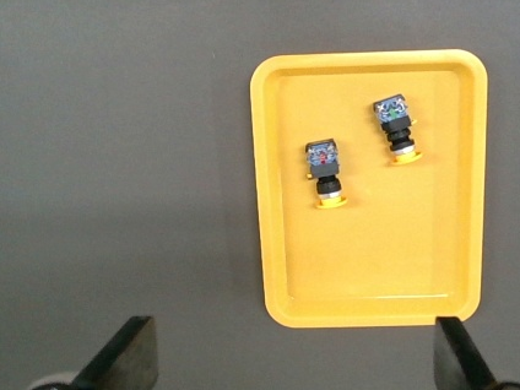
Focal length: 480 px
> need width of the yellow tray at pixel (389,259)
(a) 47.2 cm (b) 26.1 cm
b
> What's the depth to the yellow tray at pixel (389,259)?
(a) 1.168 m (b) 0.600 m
b
